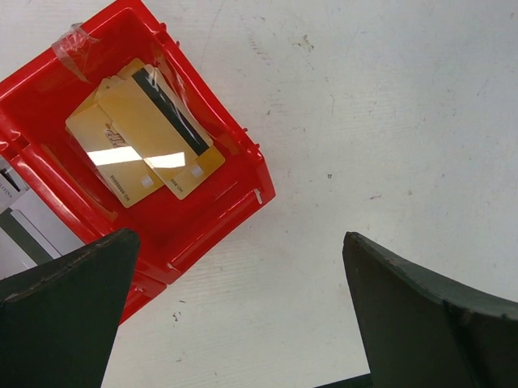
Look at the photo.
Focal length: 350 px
What lateral offset do the fingertips have to make up to be aligned with the red compartment tray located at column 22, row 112 (centimetres)?

Left by 14.5 cm.

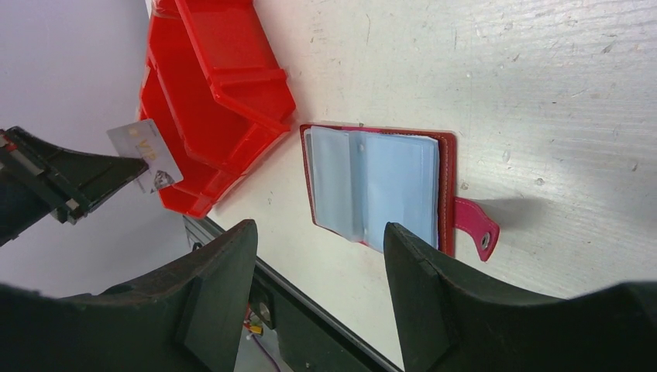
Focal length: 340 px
What lateral offset do the fingertips have to make up to be aligned with the card holder located at column 348, row 155 (centimetres)?

Right by 2.1 cm.

